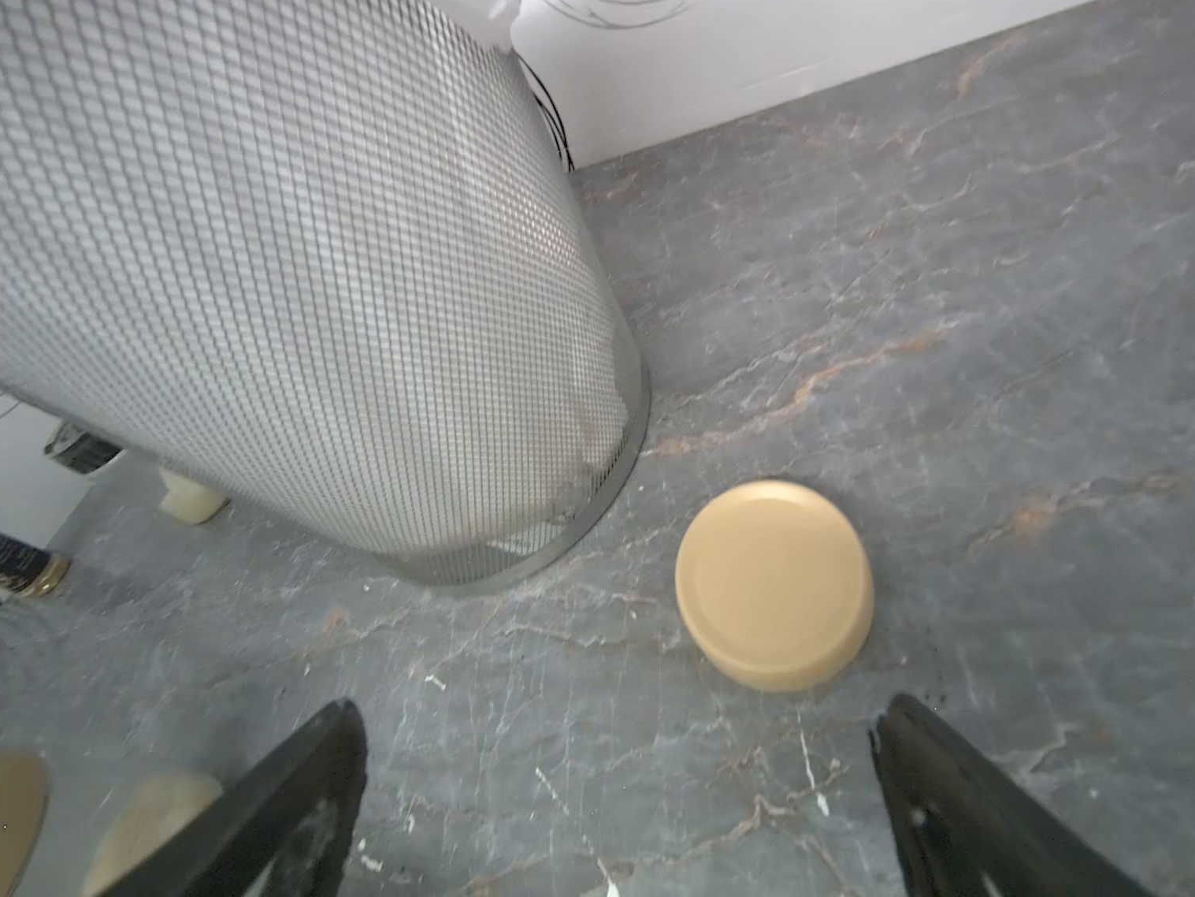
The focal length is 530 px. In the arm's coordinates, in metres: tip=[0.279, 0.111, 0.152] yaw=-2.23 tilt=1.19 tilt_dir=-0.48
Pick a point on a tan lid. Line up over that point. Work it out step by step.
Tan lid: at (772, 567)
Spot straight below the gripper: (778, 812)
Offset right in the picture ≈ 0.016 m
Offset up in the picture ≈ 0.079 m
Picture right, in the arm's axes = (cos(yaw), sin(yaw)) = (cos(-2.23), sin(-2.23)) = (-0.612, -0.790)
Picture up, in the arm's axes = (-sin(yaw), cos(yaw)) = (0.790, -0.612)
Move = offset right * picture right + offset up * picture up = 0.016 * (-0.612, -0.790) + 0.079 * (0.790, -0.612) = (0.053, -0.061) m
Goal = tip + move = (0.279, 0.111) + (0.053, -0.061) = (0.332, 0.050) m
Length of the move = sqrt(0.053^2 + (-0.061)^2) = 0.081 m
Lined up before moving (within 0.02 m)? 0.081 >= 0.02, so no
